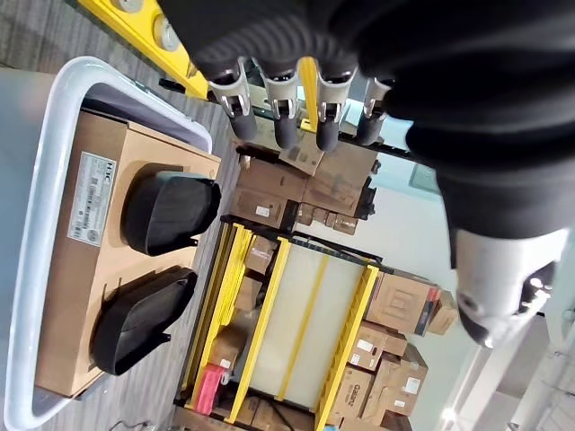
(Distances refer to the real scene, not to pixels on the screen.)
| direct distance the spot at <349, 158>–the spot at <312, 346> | 164 cm |
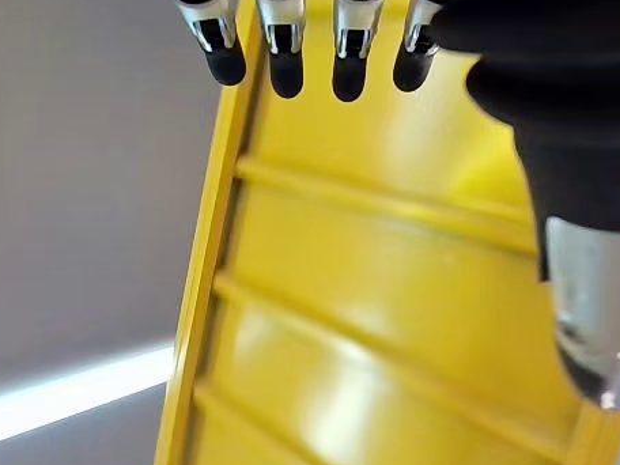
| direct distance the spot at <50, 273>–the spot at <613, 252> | 111 cm |
